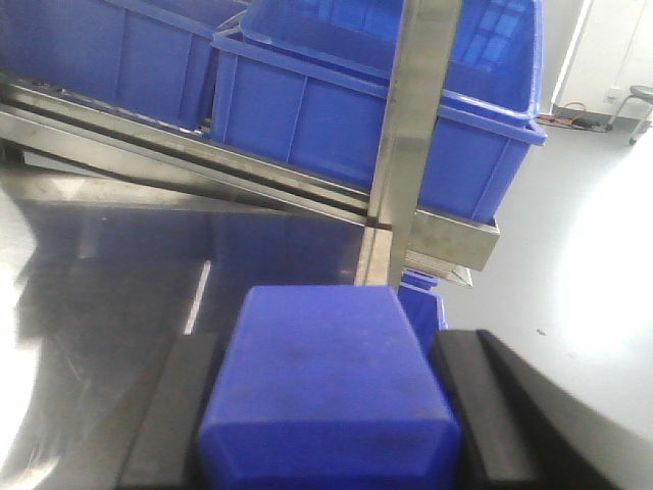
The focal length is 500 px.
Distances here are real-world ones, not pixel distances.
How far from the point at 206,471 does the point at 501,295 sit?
1953 millimetres

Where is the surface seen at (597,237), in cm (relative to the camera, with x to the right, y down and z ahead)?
(128.4, 4.2, 241.7)

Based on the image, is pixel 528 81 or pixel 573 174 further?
pixel 573 174

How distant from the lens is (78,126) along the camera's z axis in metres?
0.731

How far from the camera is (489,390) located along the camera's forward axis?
9.2 cm

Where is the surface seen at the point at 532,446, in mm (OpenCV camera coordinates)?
(31, 33, 78)

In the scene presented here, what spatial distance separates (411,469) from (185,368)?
0.147 ft

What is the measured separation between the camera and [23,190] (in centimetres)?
65.1

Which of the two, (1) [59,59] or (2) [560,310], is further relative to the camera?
(2) [560,310]

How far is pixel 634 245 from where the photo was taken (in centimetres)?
238.0

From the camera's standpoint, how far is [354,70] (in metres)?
0.675

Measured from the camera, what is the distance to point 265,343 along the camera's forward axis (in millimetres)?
98

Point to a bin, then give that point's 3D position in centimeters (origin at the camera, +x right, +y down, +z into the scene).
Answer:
(327,116), at (0.1, -15.6, 70.5)

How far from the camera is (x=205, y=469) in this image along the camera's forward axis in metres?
0.078

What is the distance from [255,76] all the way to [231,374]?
2.153ft

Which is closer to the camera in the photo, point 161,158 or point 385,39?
point 161,158

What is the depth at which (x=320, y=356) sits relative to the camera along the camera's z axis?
94mm

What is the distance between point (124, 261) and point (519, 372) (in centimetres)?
50.8
